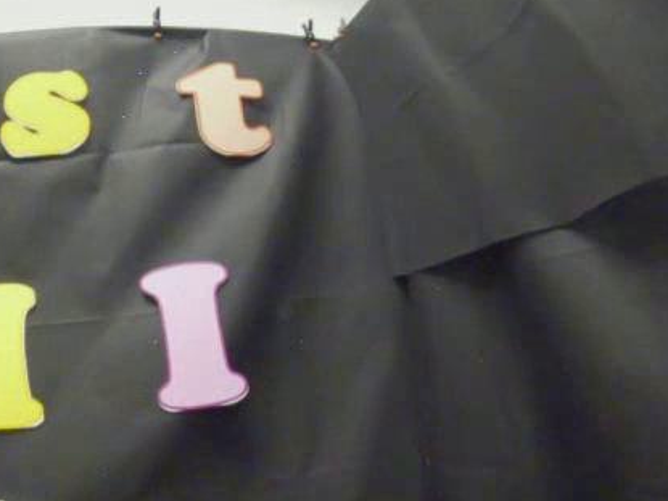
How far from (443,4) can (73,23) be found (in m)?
0.935

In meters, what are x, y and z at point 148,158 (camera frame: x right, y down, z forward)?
(-0.363, -0.223, 1.001)

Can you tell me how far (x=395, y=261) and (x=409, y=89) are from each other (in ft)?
1.371

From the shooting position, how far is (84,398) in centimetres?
78.4

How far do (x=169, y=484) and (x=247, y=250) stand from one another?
518 mm

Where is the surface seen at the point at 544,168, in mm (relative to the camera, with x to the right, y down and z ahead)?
(351, -160, 777)

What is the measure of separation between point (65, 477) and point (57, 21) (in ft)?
4.215

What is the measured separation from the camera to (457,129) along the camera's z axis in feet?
3.110

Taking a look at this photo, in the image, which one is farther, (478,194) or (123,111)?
(123,111)

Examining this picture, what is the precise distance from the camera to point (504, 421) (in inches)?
31.71

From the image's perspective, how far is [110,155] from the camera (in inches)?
38.88

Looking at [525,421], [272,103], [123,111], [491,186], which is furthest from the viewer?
[272,103]

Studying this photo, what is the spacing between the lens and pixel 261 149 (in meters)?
1.110

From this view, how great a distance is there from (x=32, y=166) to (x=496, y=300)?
0.919 meters

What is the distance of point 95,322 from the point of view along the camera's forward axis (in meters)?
0.846

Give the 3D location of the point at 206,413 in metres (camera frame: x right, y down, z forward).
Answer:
(-0.220, 0.330, 0.860)

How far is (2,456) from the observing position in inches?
26.85

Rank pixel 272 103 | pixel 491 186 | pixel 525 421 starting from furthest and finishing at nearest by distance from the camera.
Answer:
pixel 272 103, pixel 491 186, pixel 525 421

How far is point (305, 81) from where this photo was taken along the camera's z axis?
1.238 metres

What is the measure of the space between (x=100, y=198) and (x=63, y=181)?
88mm

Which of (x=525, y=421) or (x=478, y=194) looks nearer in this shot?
(x=525, y=421)

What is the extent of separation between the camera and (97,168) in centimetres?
96.2
